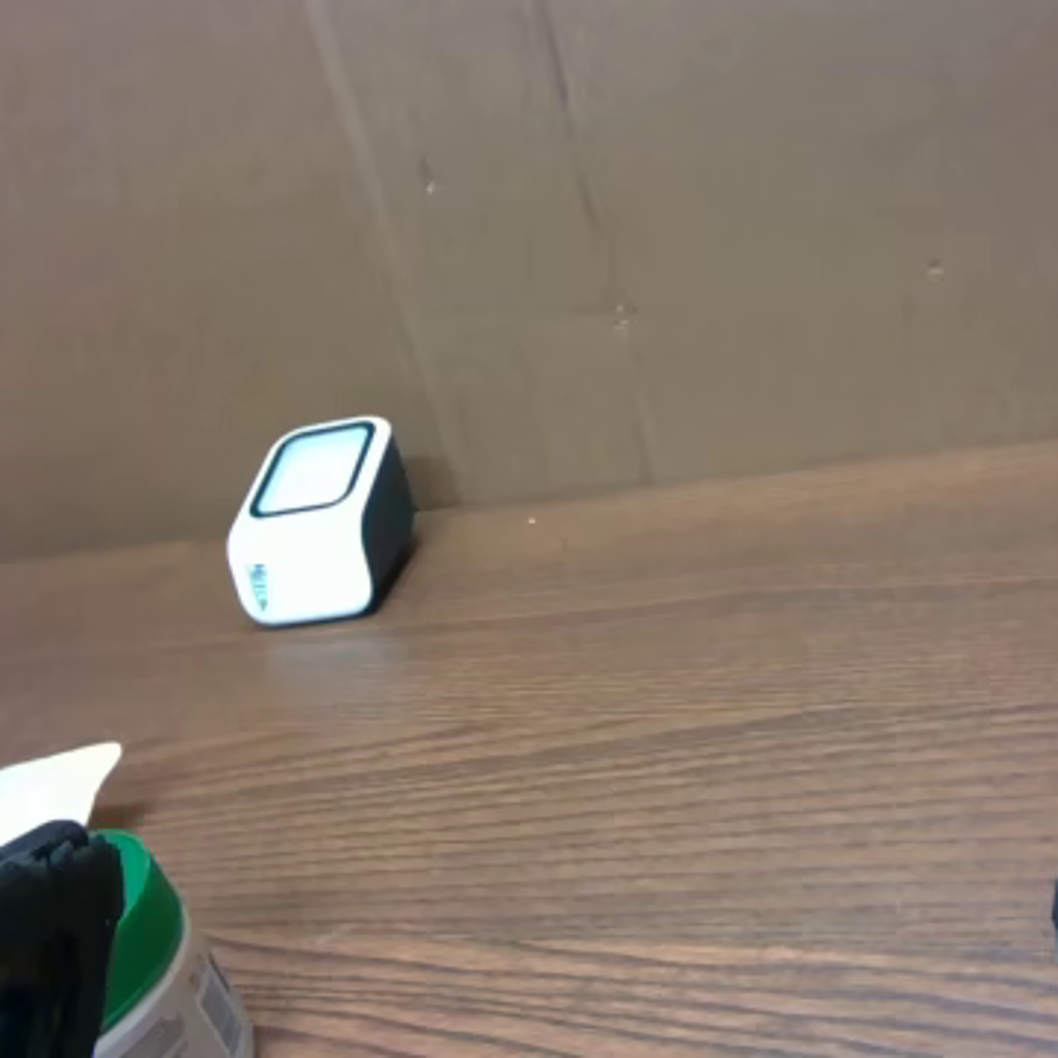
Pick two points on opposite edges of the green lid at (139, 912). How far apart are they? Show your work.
True size: about 4.4 cm
Opposite edges: (139, 841), (141, 997)
Size in pixels = sqrt((141 - 139)^2 + (997 - 841)^2) = 156 px
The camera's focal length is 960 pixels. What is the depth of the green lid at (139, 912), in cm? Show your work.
Depth = focal length * true size / size in pixels = 960 * 4.4 / 156 = 27.1 cm
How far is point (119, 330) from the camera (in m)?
0.721
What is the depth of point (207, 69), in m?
0.606
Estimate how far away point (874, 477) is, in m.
0.590
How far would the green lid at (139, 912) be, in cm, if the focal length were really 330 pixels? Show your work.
Depth = focal length * true size / size in pixels = 330 * 4.4 / 156 = 9.3 cm
